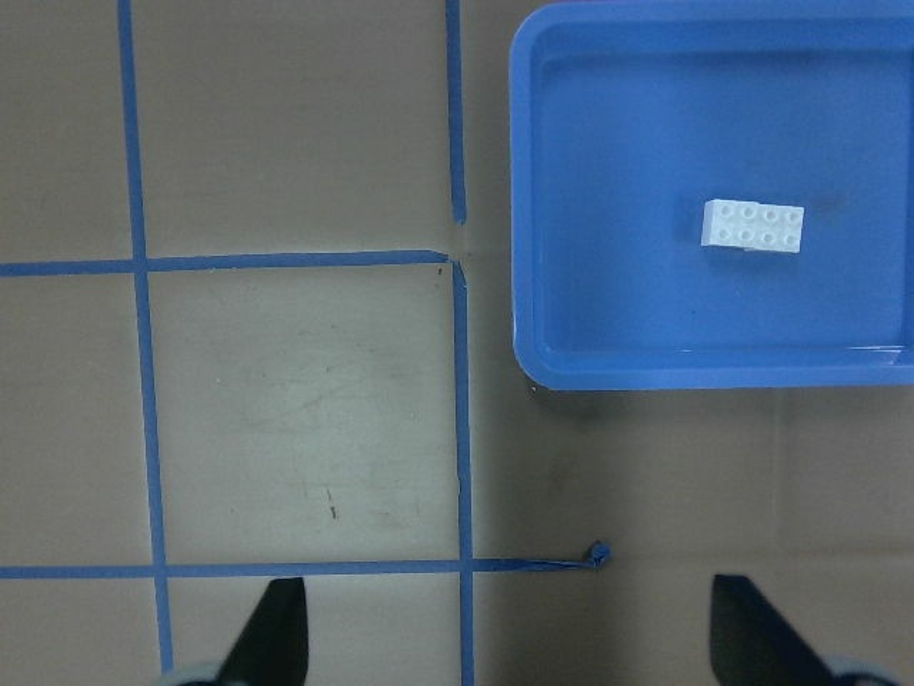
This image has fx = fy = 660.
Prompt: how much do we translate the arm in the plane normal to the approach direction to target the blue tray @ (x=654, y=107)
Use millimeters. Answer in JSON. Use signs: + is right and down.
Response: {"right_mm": 126, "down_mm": -193}

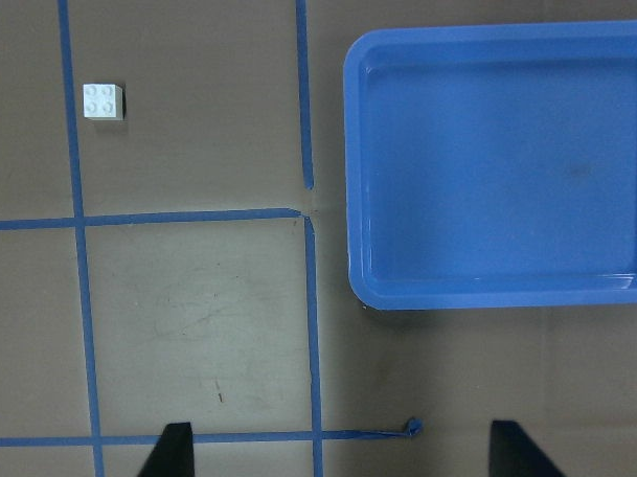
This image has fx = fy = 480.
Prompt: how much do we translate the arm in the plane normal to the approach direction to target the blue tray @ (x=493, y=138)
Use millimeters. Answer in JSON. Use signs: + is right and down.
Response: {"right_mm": 172, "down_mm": -134}

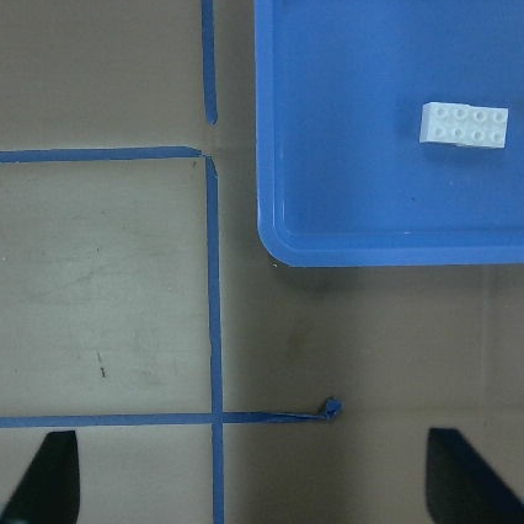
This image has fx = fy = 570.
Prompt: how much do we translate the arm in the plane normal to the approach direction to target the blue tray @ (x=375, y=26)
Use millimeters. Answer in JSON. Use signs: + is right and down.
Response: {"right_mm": 124, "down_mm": -193}

